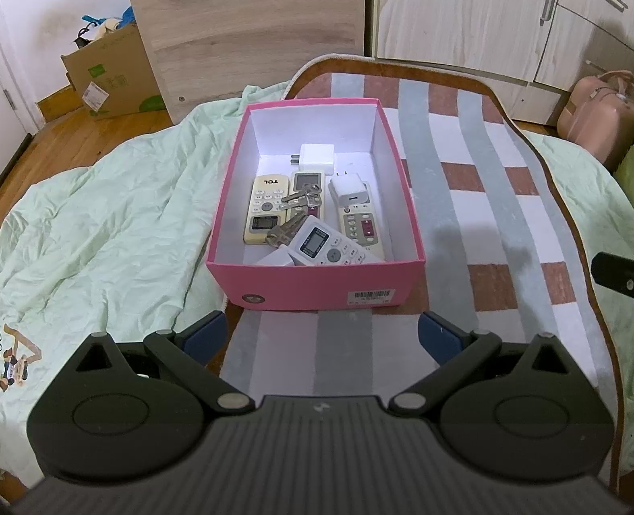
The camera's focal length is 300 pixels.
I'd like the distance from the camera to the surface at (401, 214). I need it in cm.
33.8cm
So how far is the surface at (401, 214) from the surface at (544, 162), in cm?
39.8cm
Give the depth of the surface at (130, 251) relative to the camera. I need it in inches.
16.6in
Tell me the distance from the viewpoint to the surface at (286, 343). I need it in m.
0.339m
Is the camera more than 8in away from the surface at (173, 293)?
yes
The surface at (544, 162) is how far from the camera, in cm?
45.1cm
